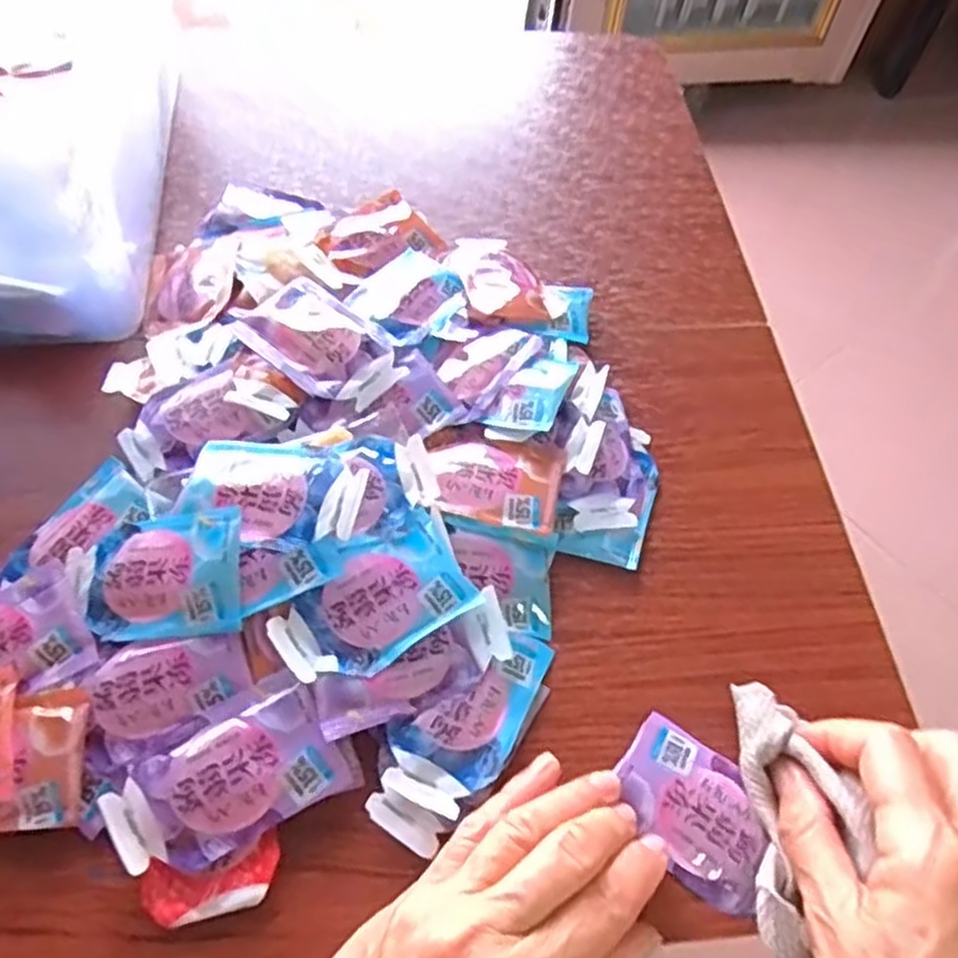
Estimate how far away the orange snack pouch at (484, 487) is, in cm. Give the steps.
Edges: (405, 450), (560, 485)
True span: about 7.0 cm
Apparent span = sqrt((560 - 405)^2 + (485 - 450)^2) = 159 px
Focal length: about 790 px
Depth = focal length * true span / apparent span = 790 * 7.0 / 159 = 34.8 cm
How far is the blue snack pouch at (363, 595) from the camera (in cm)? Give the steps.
Edges: (278, 653), (455, 558)
True span: about 7.8 cm
Apparent span = sqrt((455 - 278)^2 + (653 - 558)^2) = 201 px
Depth = focal length * true span / apparent span = 790 * 7.8 / 201 = 30.7 cm
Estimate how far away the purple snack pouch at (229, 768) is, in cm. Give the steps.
Edges: (127, 872), (348, 741)
True span: about 9.2 cm
Apparent span = sqrt((348 - 127)^2 + (872 - 741)^2) = 257 px
Depth = focal length * true span / apparent span = 790 * 9.2 / 257 = 28.3 cm
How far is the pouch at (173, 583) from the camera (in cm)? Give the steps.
Edges: (89, 588), (241, 588)
True span: about 6.0 cm
Apparent span = 241 - 89 = 152 px
Depth = focal length * true span / apparent span = 790 * 6.0 / 152 = 31.2 cm
